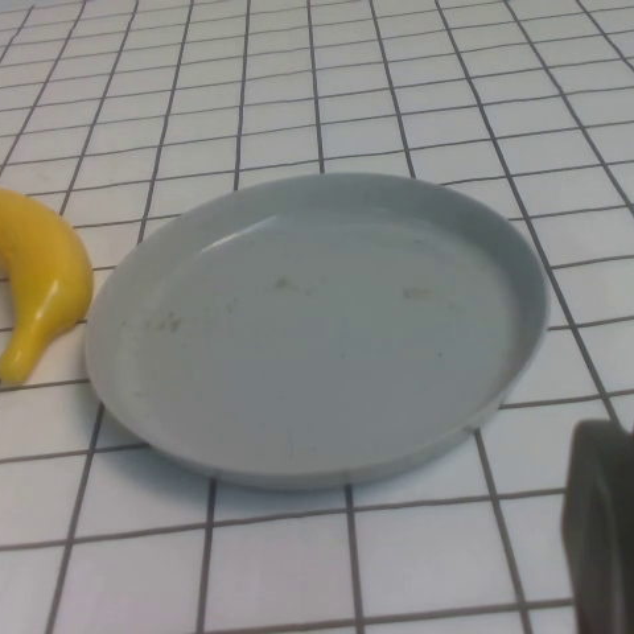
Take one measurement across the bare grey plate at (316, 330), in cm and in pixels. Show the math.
Real size ≈ 18.4 cm
Edge pixels: (87, 366), (546, 295)
Size in the image = √((546 - 87)² + (366 - 295)²) = 464 px
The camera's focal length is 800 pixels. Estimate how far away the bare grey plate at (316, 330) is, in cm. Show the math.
Depth = focal length × real size / size in the image = 800 × 18.4 / 464 = 31.7 cm
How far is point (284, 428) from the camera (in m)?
0.30
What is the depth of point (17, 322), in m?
0.34
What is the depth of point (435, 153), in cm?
44.1
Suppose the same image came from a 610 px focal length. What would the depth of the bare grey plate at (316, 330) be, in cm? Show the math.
Depth = focal length × real size / size in the image = 610 × 18.4 / 464 = 24.2 cm
